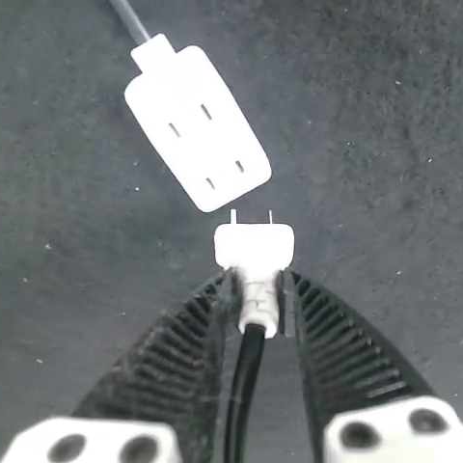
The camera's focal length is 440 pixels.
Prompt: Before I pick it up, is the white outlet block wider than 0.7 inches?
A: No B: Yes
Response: B

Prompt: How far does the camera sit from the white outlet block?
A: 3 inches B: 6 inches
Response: B

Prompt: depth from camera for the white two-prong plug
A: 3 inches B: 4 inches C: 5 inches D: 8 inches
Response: C

